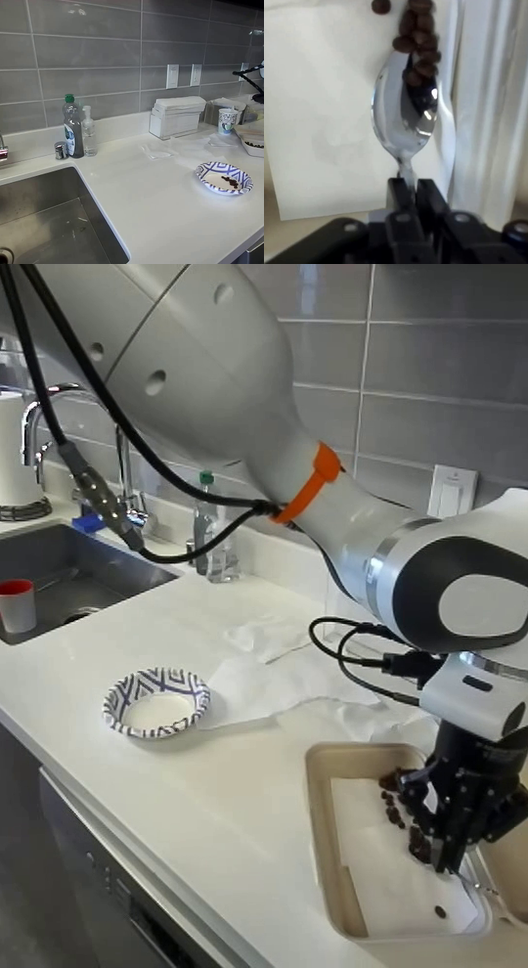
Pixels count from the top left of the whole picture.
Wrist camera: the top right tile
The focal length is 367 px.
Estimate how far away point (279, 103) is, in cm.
20.8
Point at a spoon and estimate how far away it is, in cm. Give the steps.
Pixel: (402, 113)
Edges: (372, 112), (435, 123)
Apparent size = √((435 - 372)² + (123 - 112)²) = 64 px
Actual size ≈ 3.1 cm
Distance = focal length · actual size / apparent size = 367 · 3.1 / 64 = 17.8 cm
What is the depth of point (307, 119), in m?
0.21
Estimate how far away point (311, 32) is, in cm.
18.4
